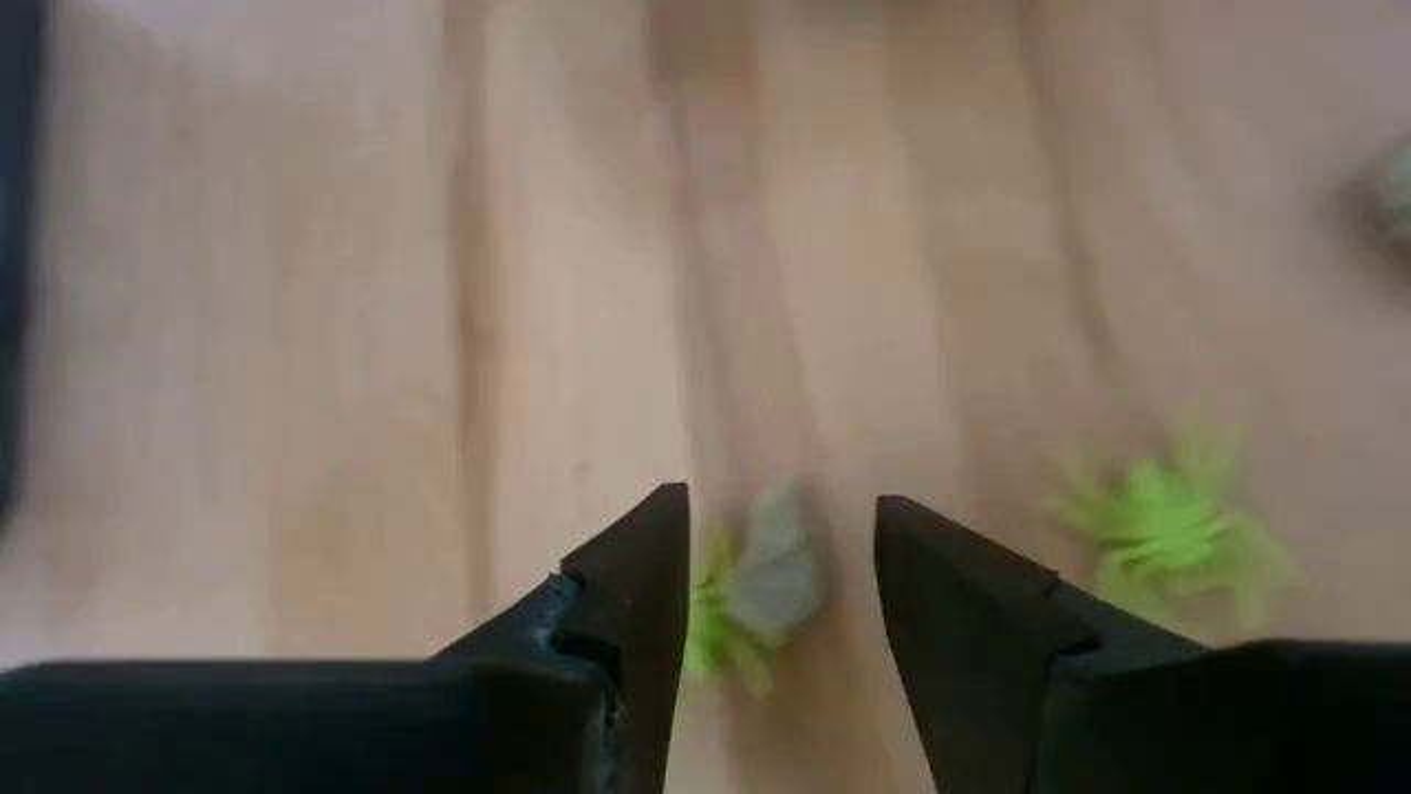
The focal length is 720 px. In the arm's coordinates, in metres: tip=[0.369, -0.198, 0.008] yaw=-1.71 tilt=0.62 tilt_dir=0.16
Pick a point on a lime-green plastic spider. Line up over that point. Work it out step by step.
Lime-green plastic spider: pixel (711, 629)
Where the gripper would land: (780, 531)
Error right in the picture ≈ -0.012 m
Error up in the picture ≈ -0.015 m
Picture right, in the arm's axes = (cos(yaw), sin(yaw)) = (cos(-1.71), sin(-1.71)) = (-0.139, -0.990)
Picture up, in the arm's axes = (-sin(yaw), cos(yaw)) = (0.990, -0.139)
Move = error right * picture right + error up * picture up = -0.012 * (-0.139, -0.990) + (-0.015) * (0.990, -0.139) = (-0.013, 0.014) m
New position = tip + move = (0.369, -0.198) + (-0.013, 0.014) = (0.356, -0.184) m
Length of the move = sqrt((-0.013)^2 + 0.014^2) = 0.019 m
Lined up before moving (within 0.02 m)? 0.019 < 0.02, so yes
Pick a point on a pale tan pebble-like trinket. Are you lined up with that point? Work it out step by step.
Pale tan pebble-like trinket: pixel (777, 578)
Where the gripper would land: (780, 531)
Error right in the picture ≈ -0.001 m
Error up in the picture ≈ -0.007 m
Picture right, in the arm's axes = (cos(yaw), sin(yaw)) = (cos(-1.71), sin(-1.71)) = (-0.139, -0.990)
Picture up, in the arm's axes = (-sin(yaw), cos(yaw)) = (0.990, -0.139)
Move = error right * picture right + error up * picture up = -0.001 * (-0.139, -0.990) + (-0.007) * (0.990, -0.139) = (-0.007, 0.002) m
New position = tip + move = (0.369, -0.198) + (-0.007, 0.002) = (0.362, -0.196) m
Length of the move = sqrt((-0.007)^2 + 0.002^2) = 0.007 m
Lined up (within 0.02 m)? 0.007 < 0.02, so yes
